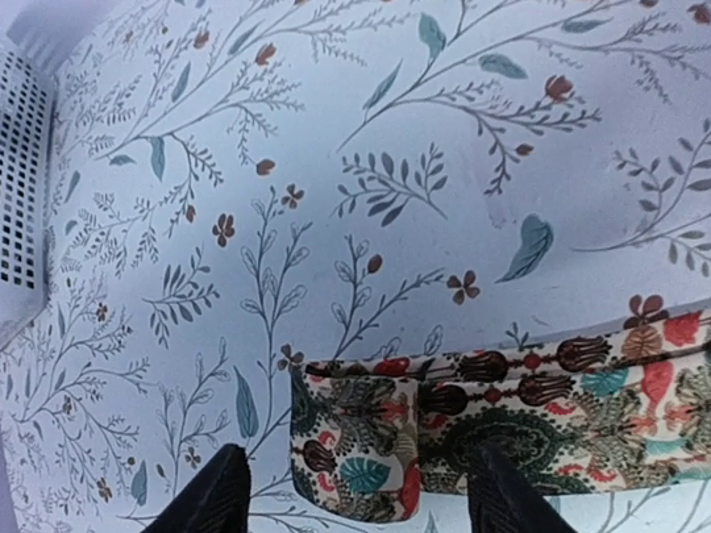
For alignment with the printed fabric near (x=665, y=400), the direction of travel is right.
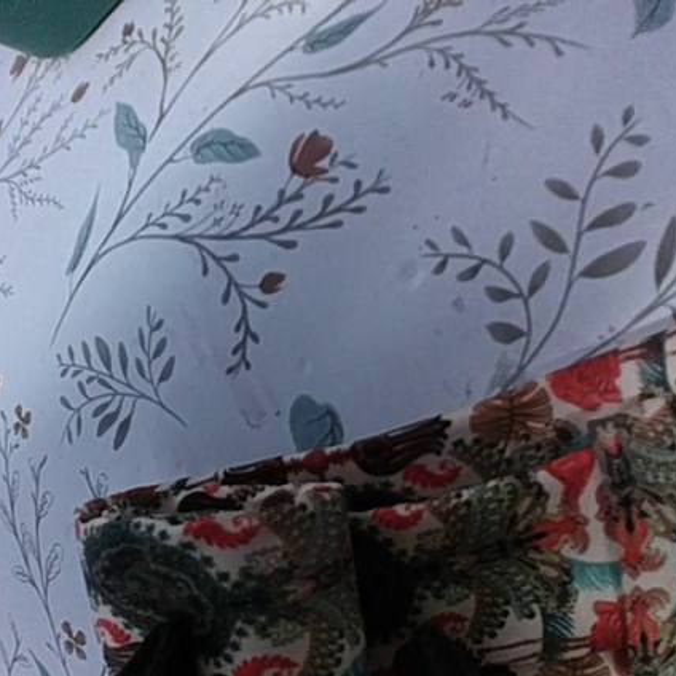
For alignment with the green tray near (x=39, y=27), the direction of travel is left.
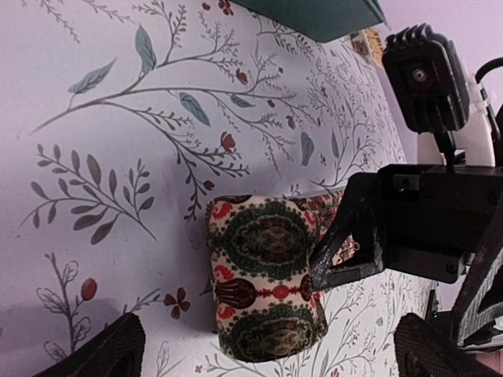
For alignment with the green tray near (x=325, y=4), the direction of travel is right.
